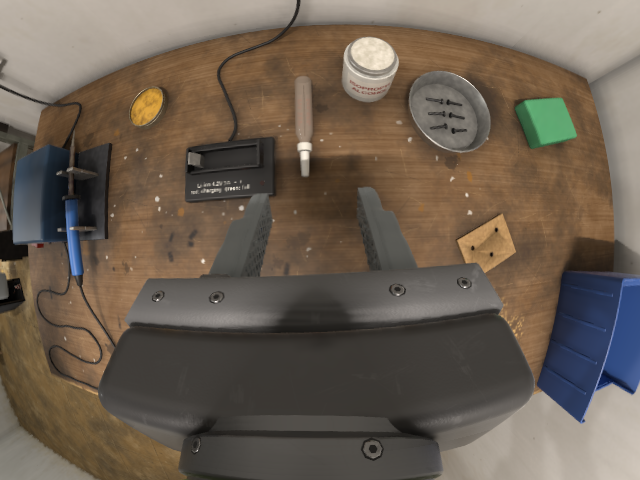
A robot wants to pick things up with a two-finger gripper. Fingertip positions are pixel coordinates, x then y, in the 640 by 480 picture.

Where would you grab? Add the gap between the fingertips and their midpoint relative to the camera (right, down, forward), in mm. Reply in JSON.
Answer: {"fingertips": [[532, 96], [553, 152]], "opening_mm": 82, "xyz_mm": [300, -156, 257]}

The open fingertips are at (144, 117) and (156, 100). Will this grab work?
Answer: No

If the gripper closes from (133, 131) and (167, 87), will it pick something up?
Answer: Yes

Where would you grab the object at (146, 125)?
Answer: [[133, 134], [168, 84]]

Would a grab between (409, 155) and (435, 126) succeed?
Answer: Yes

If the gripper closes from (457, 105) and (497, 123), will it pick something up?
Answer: Yes

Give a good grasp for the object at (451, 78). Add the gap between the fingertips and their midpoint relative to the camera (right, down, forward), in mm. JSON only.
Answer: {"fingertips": [[407, 78], [426, 96]], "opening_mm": 29, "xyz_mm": [110, -173, 264]}

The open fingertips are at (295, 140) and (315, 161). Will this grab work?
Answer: No

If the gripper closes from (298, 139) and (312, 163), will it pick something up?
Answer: No

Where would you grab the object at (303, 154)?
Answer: [[288, 162], [322, 161]]

